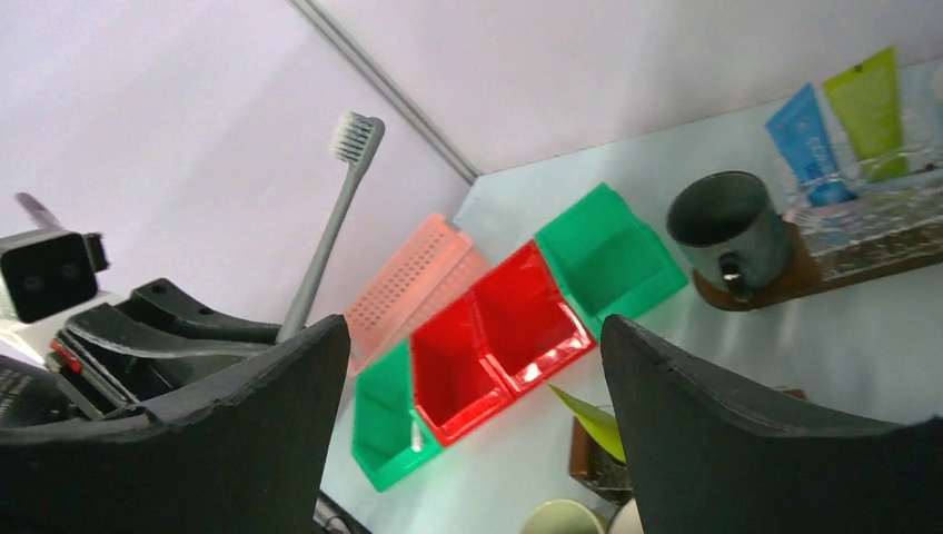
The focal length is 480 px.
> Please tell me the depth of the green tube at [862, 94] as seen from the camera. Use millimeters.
352 millimeters or so.
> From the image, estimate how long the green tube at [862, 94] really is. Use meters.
I make the green tube at [862, 94] about 0.087 meters.
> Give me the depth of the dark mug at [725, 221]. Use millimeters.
That's 478 millimeters.
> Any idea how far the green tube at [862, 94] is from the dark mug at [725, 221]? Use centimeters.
Straight line: 15.5 centimeters.
